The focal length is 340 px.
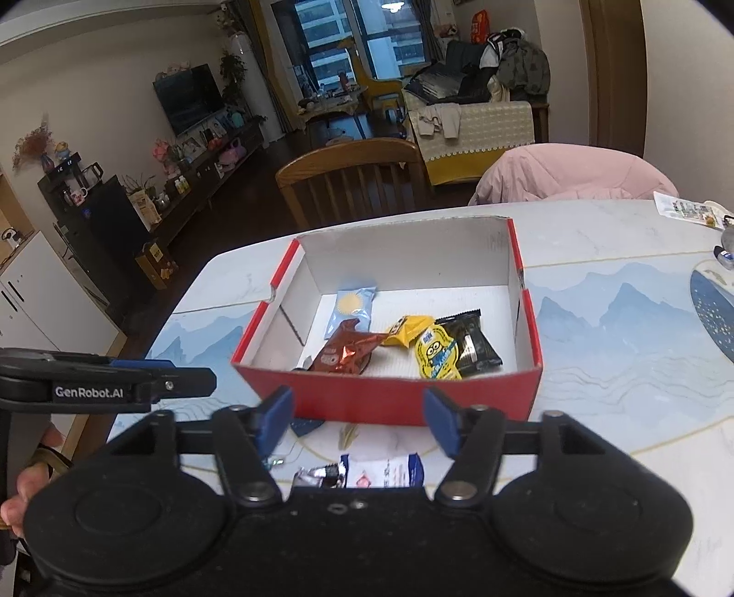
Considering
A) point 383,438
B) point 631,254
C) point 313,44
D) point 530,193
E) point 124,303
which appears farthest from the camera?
point 313,44

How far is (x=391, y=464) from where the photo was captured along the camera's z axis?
11.79 inches

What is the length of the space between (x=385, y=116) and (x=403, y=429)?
444.9 cm

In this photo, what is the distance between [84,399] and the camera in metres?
0.114

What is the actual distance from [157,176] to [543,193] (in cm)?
320.8

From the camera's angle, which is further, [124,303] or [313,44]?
[313,44]

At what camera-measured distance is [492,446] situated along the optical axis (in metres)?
0.071

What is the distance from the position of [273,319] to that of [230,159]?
12.181 feet

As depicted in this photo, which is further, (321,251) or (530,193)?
(530,193)

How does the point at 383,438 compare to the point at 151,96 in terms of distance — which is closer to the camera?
the point at 383,438

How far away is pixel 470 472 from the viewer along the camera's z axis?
0.062m

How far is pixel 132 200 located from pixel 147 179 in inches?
21.89

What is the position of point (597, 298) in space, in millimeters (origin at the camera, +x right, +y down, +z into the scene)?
(317, -19, 378)

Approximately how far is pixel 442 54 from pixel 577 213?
14.613 ft

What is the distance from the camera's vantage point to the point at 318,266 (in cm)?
48.0

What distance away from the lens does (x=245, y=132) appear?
367.4 cm

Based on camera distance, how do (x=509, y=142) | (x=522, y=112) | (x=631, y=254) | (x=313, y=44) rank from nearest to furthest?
(x=631, y=254) → (x=522, y=112) → (x=509, y=142) → (x=313, y=44)

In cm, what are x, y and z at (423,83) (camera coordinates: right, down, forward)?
(47.6, -171.3, 210.9)

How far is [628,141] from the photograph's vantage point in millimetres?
1550

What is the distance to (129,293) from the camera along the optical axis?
2039 mm

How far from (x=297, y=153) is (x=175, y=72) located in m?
1.810

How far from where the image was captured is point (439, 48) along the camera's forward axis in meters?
3.464

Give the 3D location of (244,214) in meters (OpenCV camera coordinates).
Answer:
(-0.980, -0.832, 2.712)
